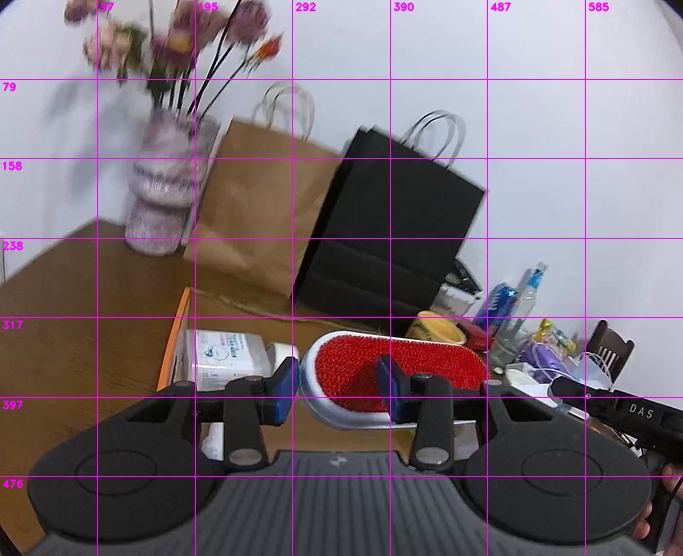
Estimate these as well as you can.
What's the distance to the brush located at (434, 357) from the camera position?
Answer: Around 175mm.
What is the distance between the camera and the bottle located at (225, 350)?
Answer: Depth: 295mm.
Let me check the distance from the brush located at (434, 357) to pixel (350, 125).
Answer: About 500mm apart.
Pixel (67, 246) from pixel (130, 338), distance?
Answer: Around 243mm.
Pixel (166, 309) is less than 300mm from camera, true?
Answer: No.
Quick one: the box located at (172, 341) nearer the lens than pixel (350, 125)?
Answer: Yes.
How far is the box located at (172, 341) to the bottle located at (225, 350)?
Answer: Somewhere around 69mm.
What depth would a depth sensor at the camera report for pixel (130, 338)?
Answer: Depth: 298mm.
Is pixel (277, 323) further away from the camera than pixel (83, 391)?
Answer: Yes.
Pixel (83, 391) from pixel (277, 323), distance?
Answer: About 231mm.
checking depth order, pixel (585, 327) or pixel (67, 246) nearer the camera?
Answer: Pixel (67, 246) is nearer the lens.
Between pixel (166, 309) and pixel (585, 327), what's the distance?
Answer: 1304mm or so.
